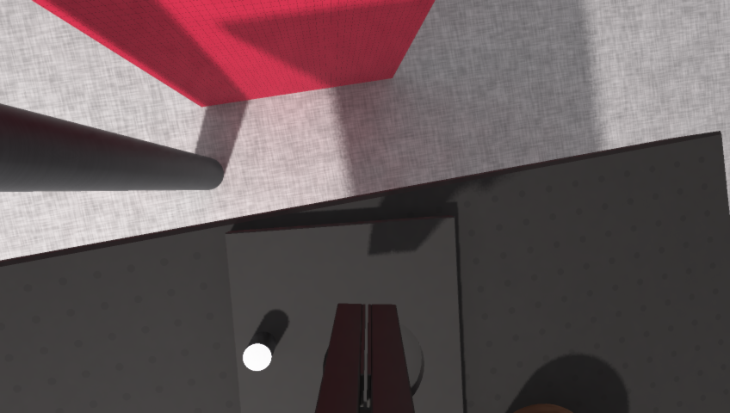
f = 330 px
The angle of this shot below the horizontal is 83°.
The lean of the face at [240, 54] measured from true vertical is 0°.
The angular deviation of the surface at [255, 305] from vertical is 90°.
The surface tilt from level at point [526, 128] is 0°.
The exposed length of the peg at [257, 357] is 1.2 cm.
